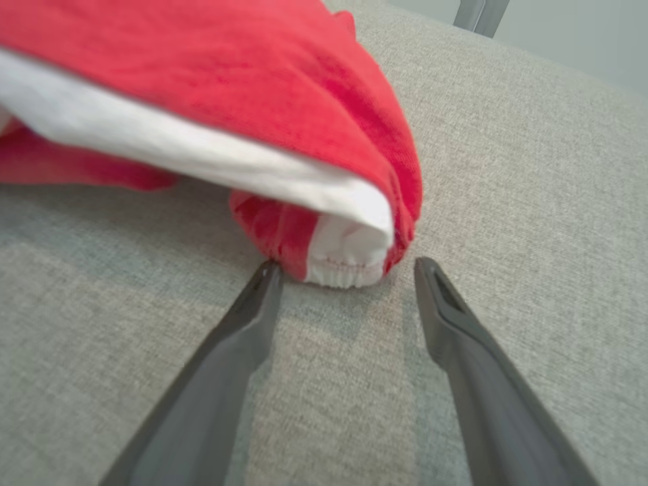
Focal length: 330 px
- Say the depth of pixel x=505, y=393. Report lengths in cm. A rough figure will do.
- About 6 centimeters
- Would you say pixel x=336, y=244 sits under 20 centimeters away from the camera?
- Yes
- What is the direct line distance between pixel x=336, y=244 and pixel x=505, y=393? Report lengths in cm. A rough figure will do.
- About 5 centimeters
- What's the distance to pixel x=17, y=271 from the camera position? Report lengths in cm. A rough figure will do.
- About 11 centimeters
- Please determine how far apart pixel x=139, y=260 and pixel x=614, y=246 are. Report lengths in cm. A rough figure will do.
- About 18 centimeters
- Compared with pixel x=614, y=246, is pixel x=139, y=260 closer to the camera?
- Yes
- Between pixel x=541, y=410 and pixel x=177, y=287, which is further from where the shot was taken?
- Pixel x=177, y=287
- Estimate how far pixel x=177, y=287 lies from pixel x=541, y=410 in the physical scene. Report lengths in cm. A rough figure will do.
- About 10 centimeters
